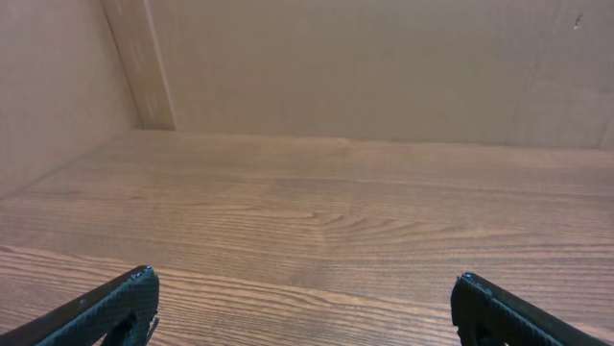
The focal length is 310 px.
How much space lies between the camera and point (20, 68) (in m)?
0.48

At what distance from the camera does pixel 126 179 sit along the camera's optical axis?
50.6 cm

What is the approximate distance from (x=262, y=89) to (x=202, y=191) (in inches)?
9.68

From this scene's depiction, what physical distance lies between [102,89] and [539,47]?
79.5cm

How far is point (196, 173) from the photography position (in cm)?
51.5

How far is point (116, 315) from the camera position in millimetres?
76

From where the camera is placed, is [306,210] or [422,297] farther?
[306,210]

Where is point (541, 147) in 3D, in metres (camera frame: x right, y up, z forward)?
(0.425, 0.049, 0.561)

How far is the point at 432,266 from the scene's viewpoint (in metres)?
0.32

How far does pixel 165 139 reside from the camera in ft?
2.13

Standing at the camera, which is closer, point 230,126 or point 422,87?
point 422,87

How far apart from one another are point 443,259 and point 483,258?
0.04m

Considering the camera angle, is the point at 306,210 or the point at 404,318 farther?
the point at 306,210

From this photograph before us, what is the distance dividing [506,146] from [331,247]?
423mm

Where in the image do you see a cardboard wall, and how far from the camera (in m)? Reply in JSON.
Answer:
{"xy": [384, 67], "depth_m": 0.548}

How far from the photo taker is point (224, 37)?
0.57m

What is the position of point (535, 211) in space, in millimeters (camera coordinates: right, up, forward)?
(295, -49, 400)

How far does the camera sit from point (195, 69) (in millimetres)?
610
